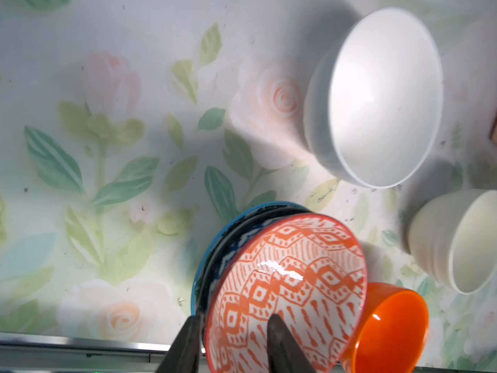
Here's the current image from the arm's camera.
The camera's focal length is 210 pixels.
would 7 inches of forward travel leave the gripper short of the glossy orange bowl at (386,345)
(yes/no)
no
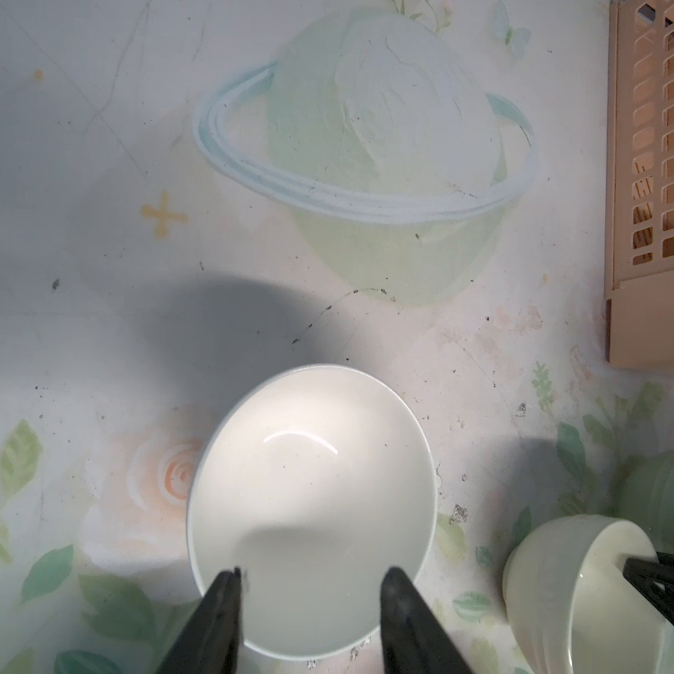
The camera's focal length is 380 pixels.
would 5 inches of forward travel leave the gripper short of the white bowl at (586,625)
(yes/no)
no
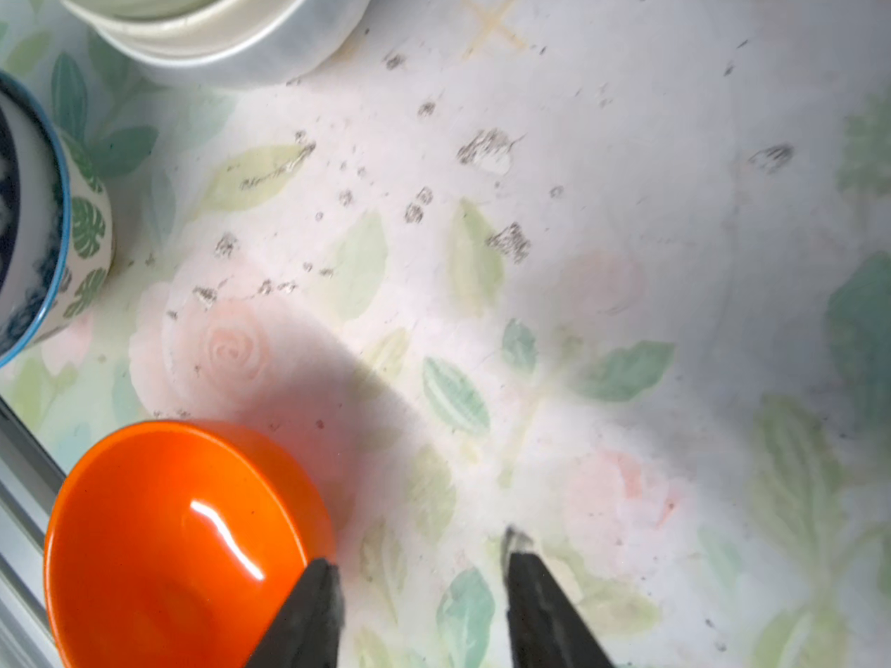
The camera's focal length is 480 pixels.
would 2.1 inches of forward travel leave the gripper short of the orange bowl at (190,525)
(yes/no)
yes
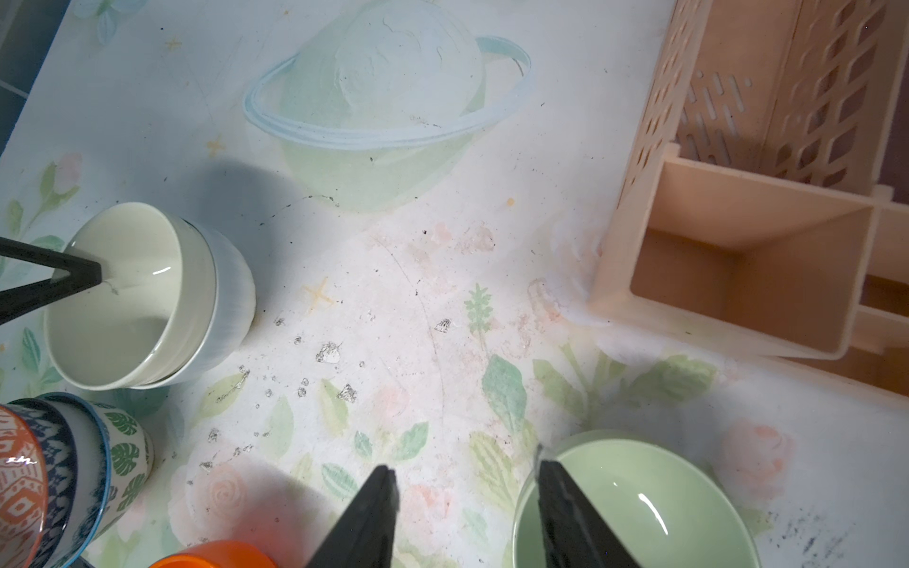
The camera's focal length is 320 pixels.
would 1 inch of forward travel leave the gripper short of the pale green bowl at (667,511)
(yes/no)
yes
